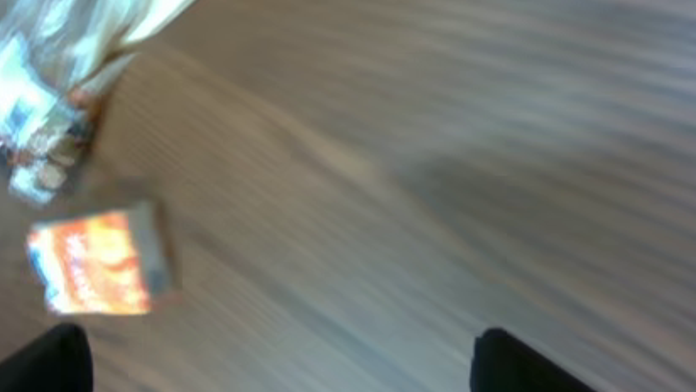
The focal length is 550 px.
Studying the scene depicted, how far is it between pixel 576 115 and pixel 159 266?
8.15 inches

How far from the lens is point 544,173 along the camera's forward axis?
19.9 centimetres

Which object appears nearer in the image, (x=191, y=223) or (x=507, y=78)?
(x=507, y=78)

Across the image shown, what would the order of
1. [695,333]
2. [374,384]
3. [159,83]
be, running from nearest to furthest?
1. [695,333]
2. [374,384]
3. [159,83]

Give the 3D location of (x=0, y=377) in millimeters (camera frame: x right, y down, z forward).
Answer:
(-45, 24, 68)

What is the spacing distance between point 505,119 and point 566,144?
0.071ft

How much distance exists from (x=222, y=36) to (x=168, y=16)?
0.033 meters

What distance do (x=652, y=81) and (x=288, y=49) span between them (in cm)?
13.4

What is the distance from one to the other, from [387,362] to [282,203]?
0.263 ft

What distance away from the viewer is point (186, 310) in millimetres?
279

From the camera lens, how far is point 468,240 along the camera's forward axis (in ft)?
0.703

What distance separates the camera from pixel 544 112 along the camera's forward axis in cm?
19.6

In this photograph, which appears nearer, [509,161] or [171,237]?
[509,161]

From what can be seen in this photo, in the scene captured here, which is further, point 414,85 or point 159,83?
point 159,83

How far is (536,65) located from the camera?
0.636 feet

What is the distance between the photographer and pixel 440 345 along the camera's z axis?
0.227m

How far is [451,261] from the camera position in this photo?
219mm

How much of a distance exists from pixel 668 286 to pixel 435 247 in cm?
7.6

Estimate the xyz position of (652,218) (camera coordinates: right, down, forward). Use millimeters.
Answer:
(97, 7, 189)

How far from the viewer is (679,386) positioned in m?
0.195

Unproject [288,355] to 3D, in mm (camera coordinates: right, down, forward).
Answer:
(-29, 73, 258)

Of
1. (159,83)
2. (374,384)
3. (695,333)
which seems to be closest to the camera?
(695,333)

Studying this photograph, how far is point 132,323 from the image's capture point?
0.298m
